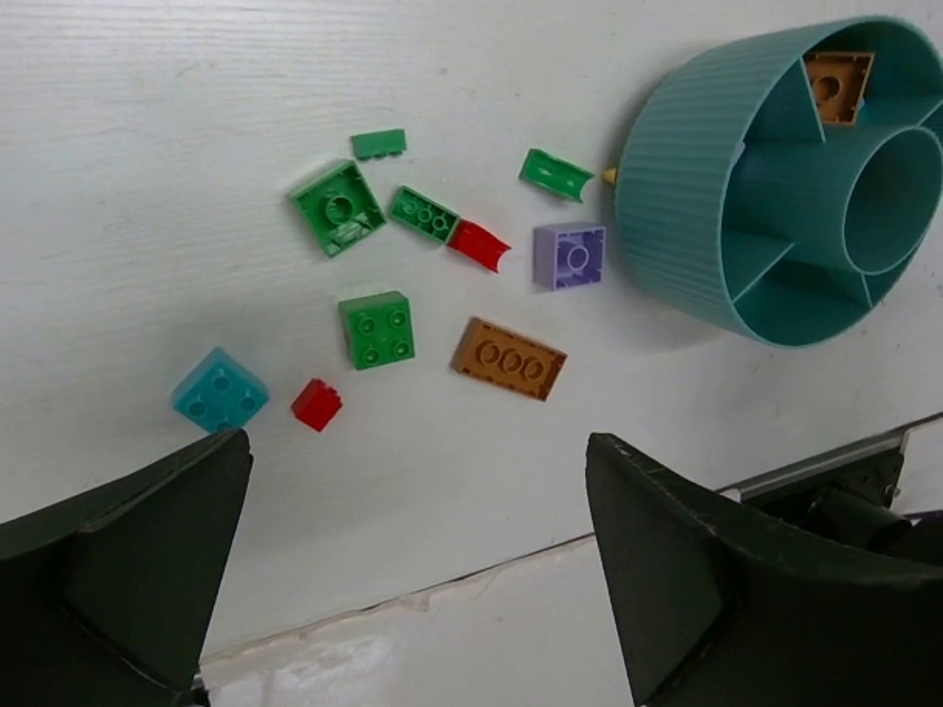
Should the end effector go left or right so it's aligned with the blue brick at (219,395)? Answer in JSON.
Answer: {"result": "left"}
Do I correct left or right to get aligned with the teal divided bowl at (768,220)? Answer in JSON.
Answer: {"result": "right"}
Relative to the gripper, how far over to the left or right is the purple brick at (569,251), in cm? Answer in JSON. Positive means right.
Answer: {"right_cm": 7.5}
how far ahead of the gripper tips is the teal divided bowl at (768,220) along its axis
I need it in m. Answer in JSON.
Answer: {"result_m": 0.158}
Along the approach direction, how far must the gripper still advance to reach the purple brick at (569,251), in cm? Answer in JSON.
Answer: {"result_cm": 17.6}
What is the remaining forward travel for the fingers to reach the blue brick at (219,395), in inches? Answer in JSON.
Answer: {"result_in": 3.5}
